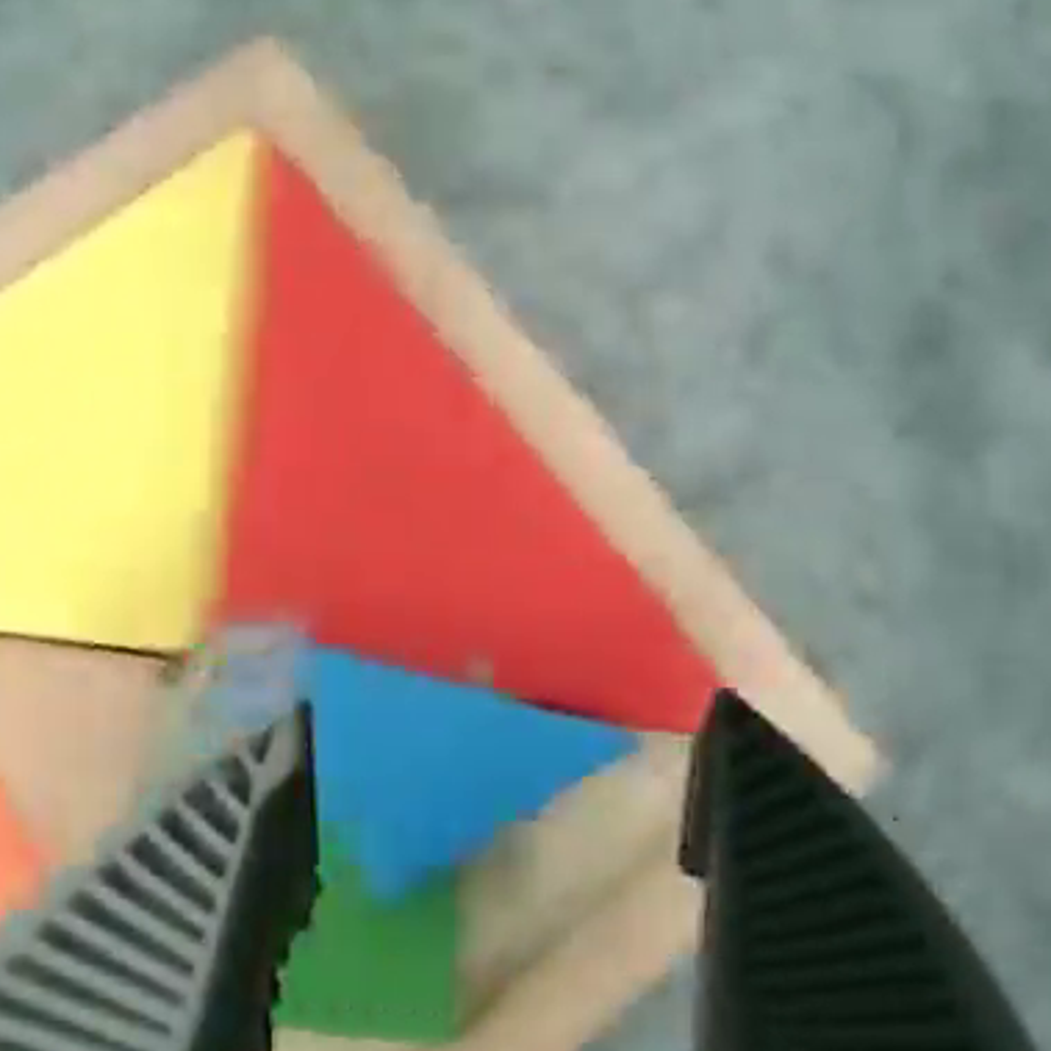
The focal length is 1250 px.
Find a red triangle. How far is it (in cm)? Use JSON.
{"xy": [397, 522], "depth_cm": 15.2}
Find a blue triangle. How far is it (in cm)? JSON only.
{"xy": [428, 763], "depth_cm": 14.0}
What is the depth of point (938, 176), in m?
0.177
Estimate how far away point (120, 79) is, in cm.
16.8
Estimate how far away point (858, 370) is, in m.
0.172
